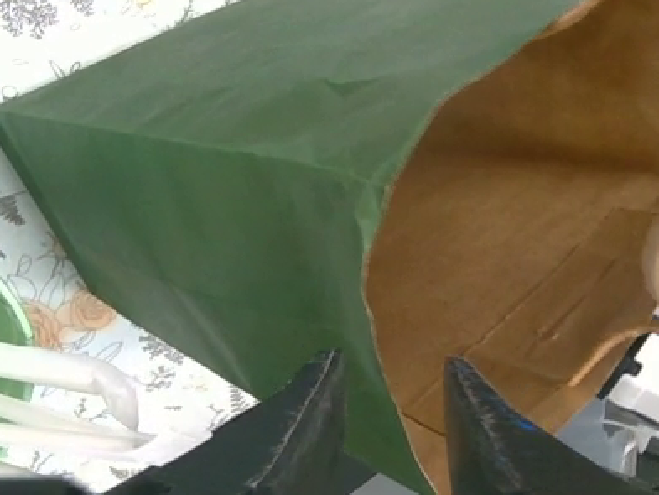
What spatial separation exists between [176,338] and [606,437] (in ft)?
2.577

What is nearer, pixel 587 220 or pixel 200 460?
pixel 200 460

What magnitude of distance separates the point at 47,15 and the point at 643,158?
296 millimetres

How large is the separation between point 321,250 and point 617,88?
216 millimetres

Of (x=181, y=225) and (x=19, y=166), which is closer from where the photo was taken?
(x=181, y=225)

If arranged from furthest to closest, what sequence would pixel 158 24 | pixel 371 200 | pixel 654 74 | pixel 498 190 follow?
pixel 158 24 > pixel 498 190 > pixel 654 74 > pixel 371 200

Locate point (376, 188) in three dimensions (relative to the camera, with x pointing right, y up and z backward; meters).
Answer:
(0.009, 0.011, -0.126)

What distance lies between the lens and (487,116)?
13.78 inches

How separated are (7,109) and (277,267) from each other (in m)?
0.197

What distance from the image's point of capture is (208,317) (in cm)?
23.1

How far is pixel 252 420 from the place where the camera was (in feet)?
0.326

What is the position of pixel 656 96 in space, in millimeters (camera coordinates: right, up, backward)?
(148, 69, -288)

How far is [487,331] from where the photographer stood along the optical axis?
24.6 centimetres

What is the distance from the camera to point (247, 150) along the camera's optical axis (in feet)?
0.524

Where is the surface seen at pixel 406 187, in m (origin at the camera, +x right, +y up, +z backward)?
(0.042, 0.032, -0.356)

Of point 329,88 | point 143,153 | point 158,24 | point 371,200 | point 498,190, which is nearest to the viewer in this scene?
point 371,200

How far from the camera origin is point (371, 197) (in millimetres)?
127

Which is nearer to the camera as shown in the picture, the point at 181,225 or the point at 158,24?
the point at 181,225

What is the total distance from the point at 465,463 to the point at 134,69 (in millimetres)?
250

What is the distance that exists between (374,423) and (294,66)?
0.353ft

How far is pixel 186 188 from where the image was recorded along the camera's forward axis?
0.641ft

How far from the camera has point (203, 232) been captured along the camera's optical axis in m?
0.199

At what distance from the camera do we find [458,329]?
25.1 centimetres
